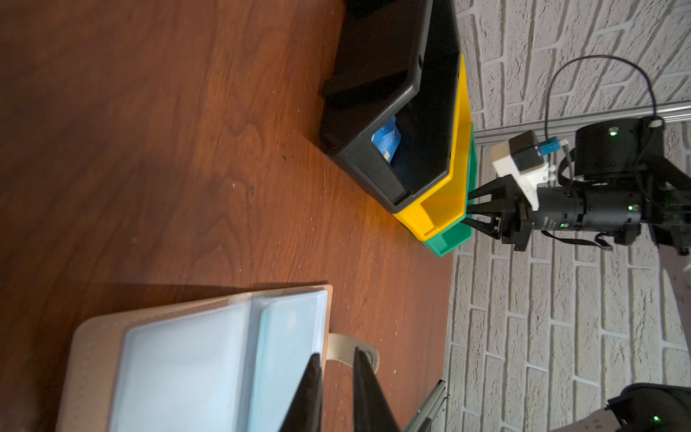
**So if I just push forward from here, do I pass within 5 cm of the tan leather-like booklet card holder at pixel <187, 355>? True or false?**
false

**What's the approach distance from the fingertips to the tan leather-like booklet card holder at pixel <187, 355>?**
1.6 cm

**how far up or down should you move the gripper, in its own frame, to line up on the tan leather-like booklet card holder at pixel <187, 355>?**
2.1 cm down

